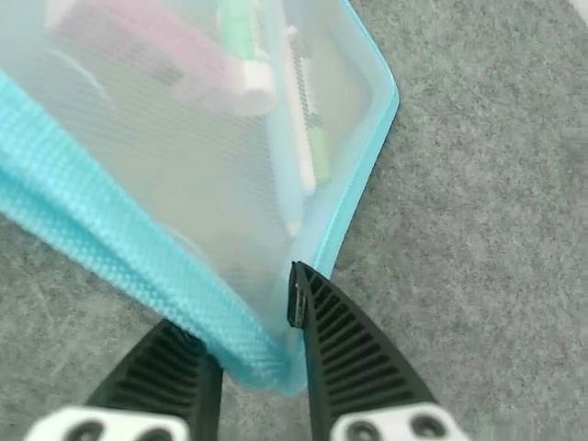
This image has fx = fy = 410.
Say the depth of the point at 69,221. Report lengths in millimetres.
82 mm

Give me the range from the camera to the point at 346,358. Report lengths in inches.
3.7 in

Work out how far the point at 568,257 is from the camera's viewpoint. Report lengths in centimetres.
28.6 cm

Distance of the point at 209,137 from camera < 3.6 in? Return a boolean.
false

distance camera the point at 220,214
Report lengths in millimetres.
171 mm

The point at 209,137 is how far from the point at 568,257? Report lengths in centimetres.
25.5 cm

